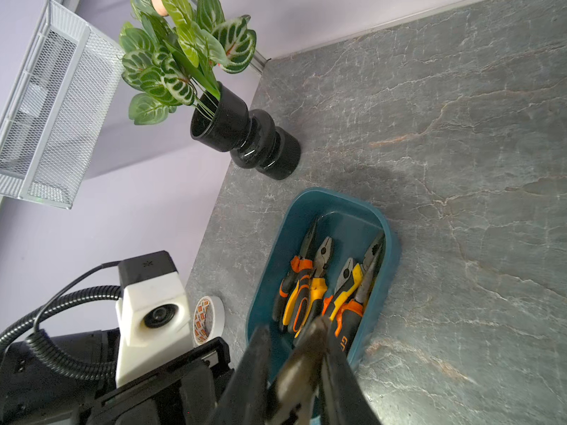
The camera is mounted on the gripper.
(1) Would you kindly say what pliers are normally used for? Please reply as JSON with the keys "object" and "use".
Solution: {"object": "pliers", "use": "gripping, bending or cutting things such as wire"}
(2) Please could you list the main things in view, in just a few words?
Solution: Plant in black vase, teal bin, pliers, tape roll, wire mesh basket, robot parts
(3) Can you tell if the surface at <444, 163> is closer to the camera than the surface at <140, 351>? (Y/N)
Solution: N
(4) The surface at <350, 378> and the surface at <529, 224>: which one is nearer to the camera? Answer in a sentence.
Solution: The surface at <350, 378> is the nearer one.
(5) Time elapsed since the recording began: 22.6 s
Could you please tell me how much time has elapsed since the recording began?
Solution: 22.6 s
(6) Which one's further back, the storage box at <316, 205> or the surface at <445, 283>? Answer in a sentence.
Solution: The storage box at <316, 205> is more distant.
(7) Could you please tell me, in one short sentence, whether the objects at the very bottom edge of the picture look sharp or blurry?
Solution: The objects at the very bottom edge look blurry.
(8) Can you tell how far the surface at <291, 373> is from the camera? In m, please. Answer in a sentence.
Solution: Its depth is about 0.076 m.
